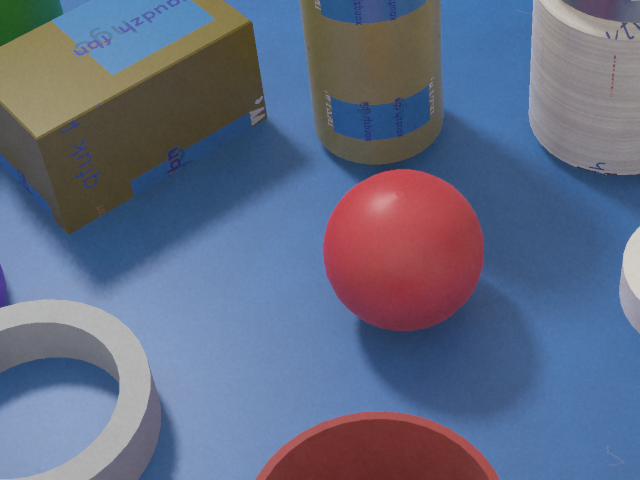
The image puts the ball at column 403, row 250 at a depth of 510 millimetres.
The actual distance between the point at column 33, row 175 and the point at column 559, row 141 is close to 243 millimetres.
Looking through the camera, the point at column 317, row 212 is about 609 millimetres away.
